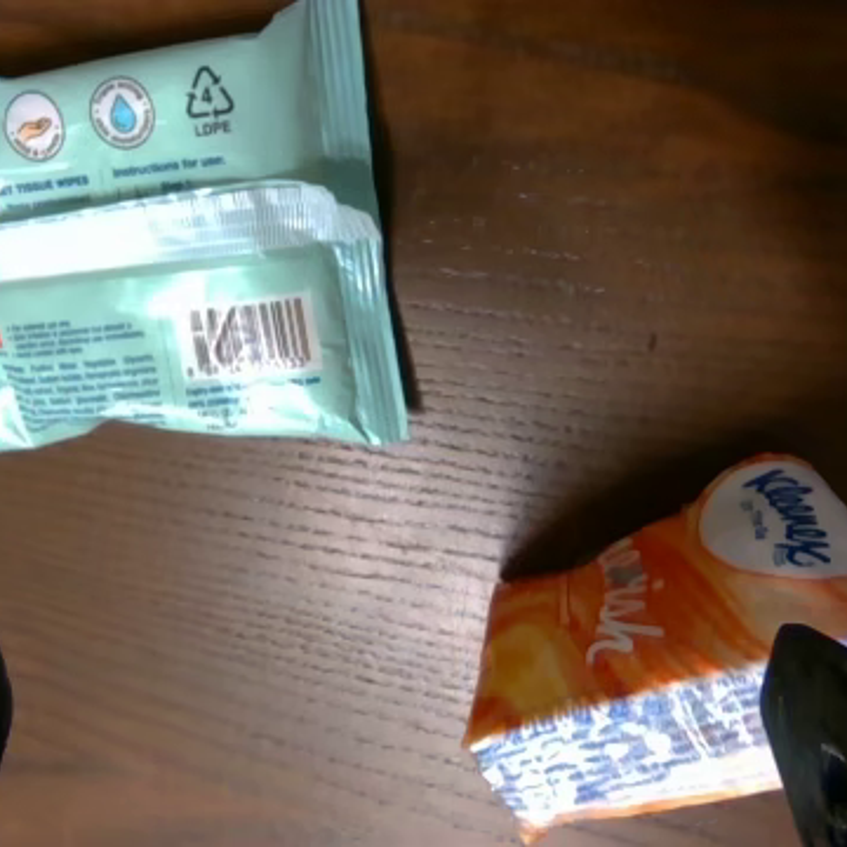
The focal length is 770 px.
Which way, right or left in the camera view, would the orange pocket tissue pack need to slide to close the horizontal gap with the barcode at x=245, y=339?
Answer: left
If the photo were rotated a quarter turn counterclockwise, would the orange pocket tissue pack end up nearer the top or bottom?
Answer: top
